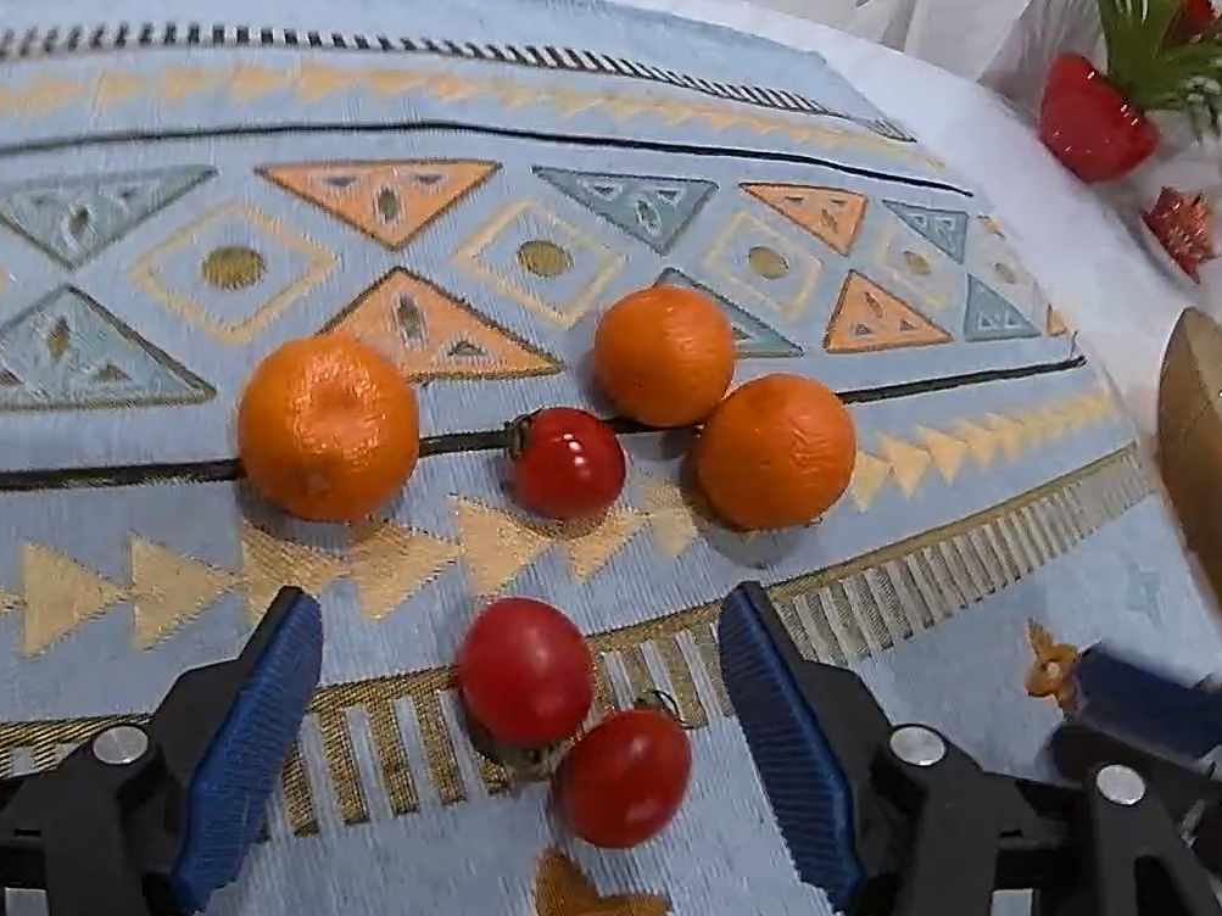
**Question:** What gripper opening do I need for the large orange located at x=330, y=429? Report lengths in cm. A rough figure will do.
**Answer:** 4cm.

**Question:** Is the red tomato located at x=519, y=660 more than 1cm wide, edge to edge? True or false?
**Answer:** True.

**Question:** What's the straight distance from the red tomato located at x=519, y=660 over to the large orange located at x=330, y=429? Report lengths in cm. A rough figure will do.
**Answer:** 6cm.

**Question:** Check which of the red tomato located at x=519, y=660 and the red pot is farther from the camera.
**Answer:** The red pot.

